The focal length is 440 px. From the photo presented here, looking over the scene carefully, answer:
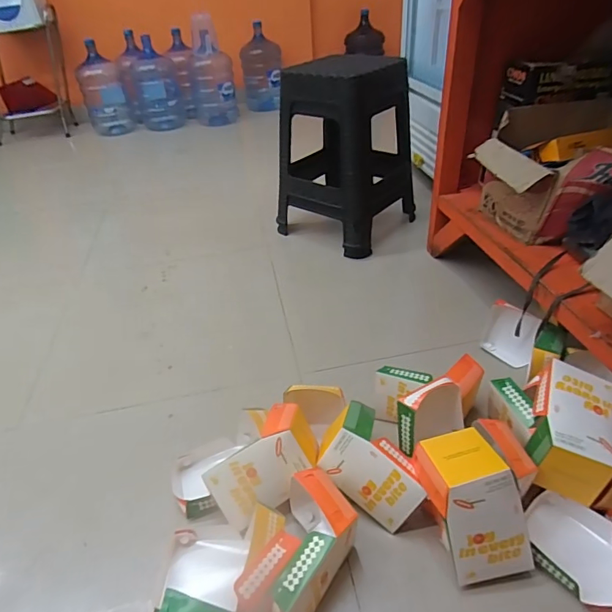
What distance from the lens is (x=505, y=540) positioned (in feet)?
1.956

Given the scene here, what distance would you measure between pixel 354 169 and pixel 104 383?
2.851 ft

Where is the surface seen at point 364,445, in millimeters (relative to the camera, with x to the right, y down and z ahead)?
(89, 213, 673)

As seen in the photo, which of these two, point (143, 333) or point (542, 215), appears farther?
point (143, 333)

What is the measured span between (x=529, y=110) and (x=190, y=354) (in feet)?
3.657

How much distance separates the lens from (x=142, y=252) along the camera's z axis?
1477 mm

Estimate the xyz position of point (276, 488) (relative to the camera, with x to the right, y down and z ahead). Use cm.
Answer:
(-4.5, 28.3, 68.5)

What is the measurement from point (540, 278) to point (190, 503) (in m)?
0.771

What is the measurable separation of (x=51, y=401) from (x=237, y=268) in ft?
1.978

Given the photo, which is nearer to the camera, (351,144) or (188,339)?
(188,339)

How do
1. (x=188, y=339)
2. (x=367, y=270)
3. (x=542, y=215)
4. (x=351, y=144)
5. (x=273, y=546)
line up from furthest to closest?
(x=367, y=270) → (x=351, y=144) → (x=188, y=339) → (x=542, y=215) → (x=273, y=546)

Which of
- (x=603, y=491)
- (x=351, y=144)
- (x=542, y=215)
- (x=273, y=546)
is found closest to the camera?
(x=273, y=546)

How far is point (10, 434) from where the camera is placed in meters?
0.892

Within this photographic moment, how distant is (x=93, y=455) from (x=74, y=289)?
682 millimetres

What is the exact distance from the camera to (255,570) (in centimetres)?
55.0

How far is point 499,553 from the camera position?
0.596 m

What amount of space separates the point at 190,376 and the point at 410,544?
0.580m

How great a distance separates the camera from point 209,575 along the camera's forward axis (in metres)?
0.674

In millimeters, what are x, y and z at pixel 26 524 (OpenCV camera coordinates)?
(-463, 361, 730)

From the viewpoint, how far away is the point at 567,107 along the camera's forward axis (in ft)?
3.759

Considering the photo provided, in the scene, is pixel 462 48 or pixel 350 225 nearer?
pixel 462 48

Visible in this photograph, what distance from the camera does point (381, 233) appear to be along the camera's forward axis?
1.619 meters

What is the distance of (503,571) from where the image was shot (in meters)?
0.611
